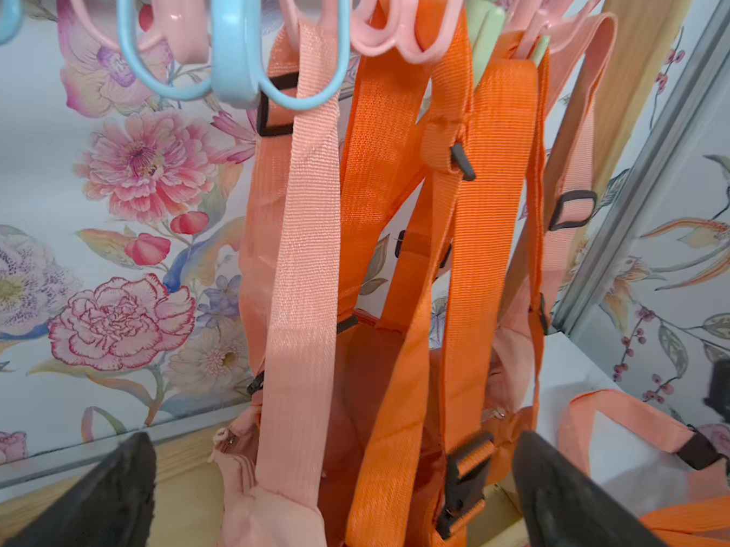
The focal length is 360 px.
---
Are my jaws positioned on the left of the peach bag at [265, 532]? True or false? false
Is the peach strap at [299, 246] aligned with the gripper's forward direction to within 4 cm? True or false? true
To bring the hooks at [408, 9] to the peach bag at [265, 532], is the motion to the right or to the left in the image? left
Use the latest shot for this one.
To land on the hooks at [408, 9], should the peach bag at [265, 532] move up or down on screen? up
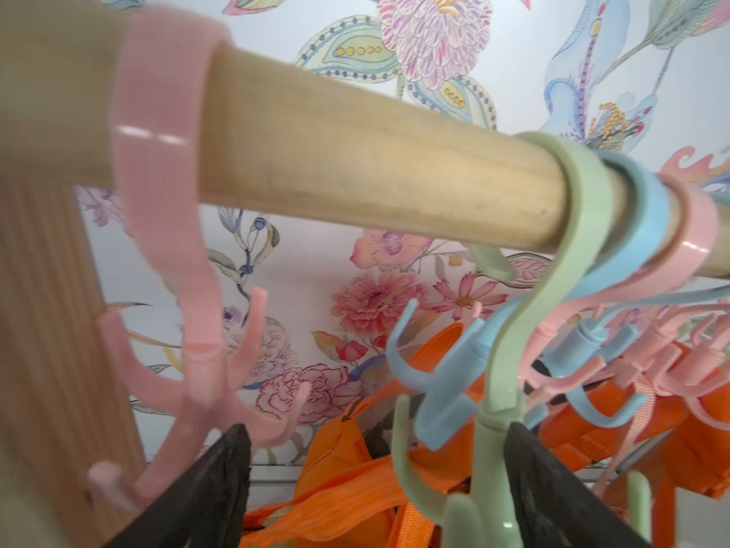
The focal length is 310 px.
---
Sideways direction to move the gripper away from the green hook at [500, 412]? left
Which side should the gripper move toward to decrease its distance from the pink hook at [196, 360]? left
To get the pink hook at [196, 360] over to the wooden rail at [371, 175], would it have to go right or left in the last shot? right
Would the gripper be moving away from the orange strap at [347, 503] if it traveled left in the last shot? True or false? false
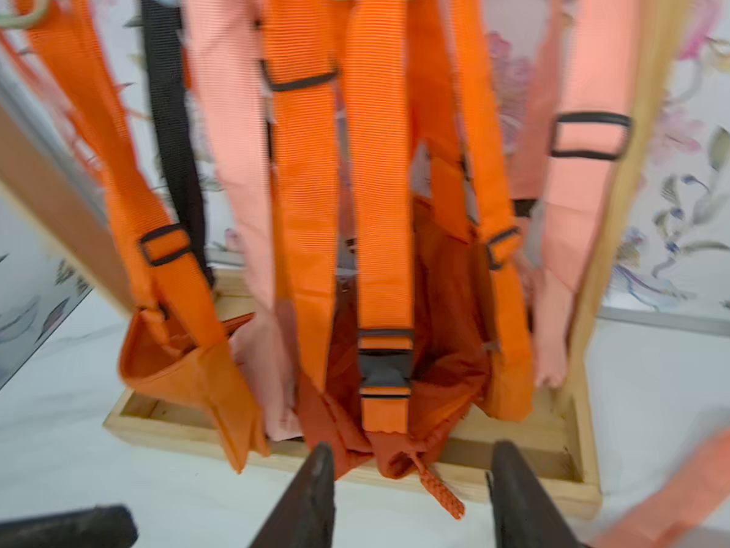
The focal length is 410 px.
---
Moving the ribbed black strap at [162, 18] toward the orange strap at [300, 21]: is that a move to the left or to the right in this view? right
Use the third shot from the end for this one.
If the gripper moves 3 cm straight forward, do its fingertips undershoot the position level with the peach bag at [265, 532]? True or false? true
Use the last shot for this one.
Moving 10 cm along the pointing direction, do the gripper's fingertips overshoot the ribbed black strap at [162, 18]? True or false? false
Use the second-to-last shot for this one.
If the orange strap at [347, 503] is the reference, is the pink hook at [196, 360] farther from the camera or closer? closer
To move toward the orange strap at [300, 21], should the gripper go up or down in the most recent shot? up
